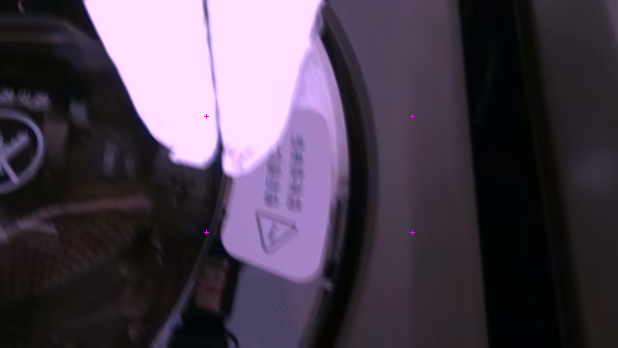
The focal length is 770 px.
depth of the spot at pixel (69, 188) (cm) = 42
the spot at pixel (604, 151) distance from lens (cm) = 45
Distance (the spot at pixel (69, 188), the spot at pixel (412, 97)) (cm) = 20
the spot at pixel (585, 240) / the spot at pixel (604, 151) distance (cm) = 6
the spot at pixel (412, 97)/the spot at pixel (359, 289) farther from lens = spot at pixel (412, 97)
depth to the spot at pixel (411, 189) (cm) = 42
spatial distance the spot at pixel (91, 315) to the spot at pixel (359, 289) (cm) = 13
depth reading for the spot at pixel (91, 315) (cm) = 38
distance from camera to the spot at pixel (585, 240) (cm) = 43
